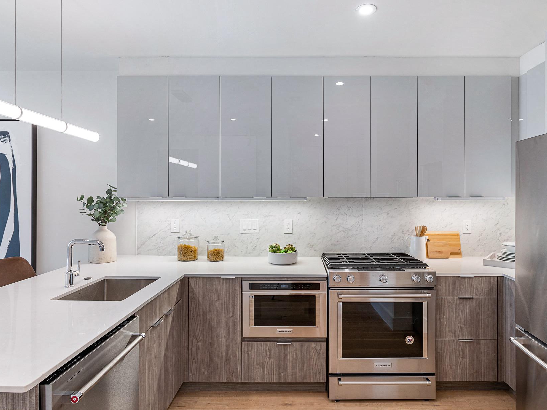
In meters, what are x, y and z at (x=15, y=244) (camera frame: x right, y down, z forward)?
(-2.14, 0.33, 3.09)

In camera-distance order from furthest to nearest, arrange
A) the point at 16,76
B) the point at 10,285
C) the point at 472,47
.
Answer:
the point at 16,76, the point at 472,47, the point at 10,285

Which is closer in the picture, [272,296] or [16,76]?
[272,296]

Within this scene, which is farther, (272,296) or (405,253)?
(405,253)

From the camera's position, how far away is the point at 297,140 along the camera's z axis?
2.76 metres

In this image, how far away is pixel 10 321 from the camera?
5.02 feet

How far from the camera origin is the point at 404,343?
2.34m

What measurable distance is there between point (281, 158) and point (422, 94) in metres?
1.19

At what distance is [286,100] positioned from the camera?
9.07 feet

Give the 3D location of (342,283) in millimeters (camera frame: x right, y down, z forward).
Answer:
(457, 524, 2349)

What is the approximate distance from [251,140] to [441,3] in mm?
1513

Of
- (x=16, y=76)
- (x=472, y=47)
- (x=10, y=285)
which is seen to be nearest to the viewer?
(x=10, y=285)

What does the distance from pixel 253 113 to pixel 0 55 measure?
1.97 metres

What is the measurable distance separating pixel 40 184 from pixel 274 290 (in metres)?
2.26

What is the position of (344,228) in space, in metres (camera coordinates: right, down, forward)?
(0.62, 0.21, 3.06)

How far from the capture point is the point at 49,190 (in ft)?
10.4

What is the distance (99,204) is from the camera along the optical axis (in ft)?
9.04

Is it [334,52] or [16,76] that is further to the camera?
[16,76]

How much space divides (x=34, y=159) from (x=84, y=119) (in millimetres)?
529

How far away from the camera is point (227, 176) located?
9.16 ft

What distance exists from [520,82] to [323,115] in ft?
5.06

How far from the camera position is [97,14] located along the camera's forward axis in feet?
7.32

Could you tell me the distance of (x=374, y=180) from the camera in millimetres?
2732
